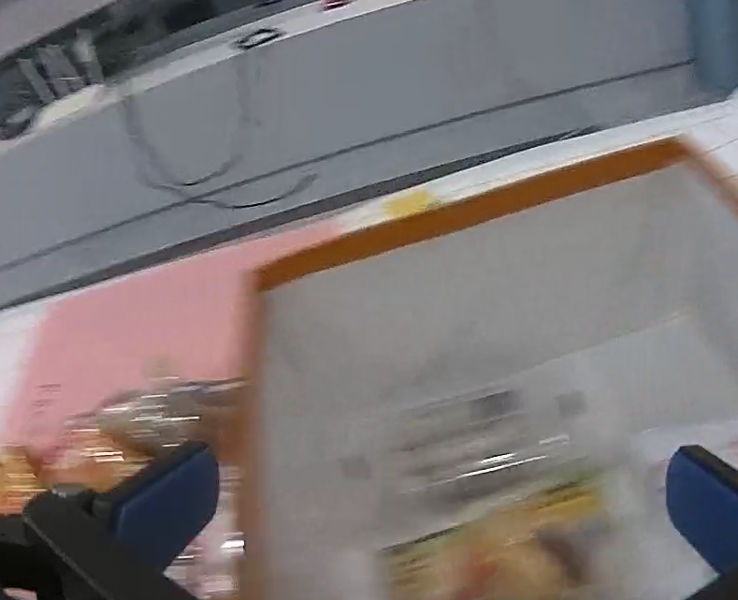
- pixel column 694, row 329 camera depth: 1.1 feet.
- direct distance pixel column 609, row 31–pixel column 121, row 68: 4.1 feet.
- d(pixel column 272, row 280, pixel column 24, row 256): 5.7 feet.
- range to pixel column 121, row 68: 5.7 feet.
- nearer the camera, pixel column 272, row 280 or pixel column 14, row 33: Pixel column 272, row 280.
